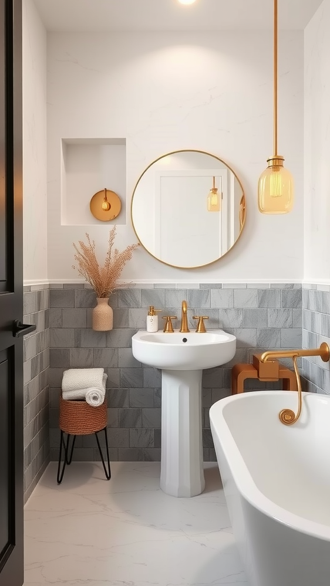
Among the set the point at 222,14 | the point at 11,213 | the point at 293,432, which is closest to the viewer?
the point at 11,213

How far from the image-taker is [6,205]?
1.59 meters

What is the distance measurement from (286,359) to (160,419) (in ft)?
3.03

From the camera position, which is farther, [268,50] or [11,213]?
[268,50]

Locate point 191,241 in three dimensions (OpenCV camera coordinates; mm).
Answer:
(172, -329, 3006)

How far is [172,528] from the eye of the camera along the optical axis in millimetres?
2265

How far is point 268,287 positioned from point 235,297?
0.72 ft

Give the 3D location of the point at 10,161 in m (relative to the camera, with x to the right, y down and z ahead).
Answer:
(-0.53, -0.45, 1.59)

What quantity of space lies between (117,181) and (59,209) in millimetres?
435

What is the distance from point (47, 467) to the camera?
2.98m

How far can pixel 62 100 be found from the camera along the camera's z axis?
3.00 meters

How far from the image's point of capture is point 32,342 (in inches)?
103

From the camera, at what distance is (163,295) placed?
3035mm

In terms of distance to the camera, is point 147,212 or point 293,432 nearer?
point 293,432

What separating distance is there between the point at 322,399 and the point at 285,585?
4.03 feet

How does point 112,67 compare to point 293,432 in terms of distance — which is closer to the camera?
point 293,432

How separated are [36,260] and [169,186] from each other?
0.96m

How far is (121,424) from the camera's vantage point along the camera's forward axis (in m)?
3.06

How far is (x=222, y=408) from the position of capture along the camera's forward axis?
2.04 metres

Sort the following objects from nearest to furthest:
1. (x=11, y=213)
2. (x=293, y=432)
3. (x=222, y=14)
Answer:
(x=11, y=213) < (x=293, y=432) < (x=222, y=14)

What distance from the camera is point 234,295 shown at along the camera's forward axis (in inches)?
120

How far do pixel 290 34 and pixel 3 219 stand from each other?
2422 millimetres

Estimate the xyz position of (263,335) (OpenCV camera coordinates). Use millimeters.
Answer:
(649, 277, 3053)
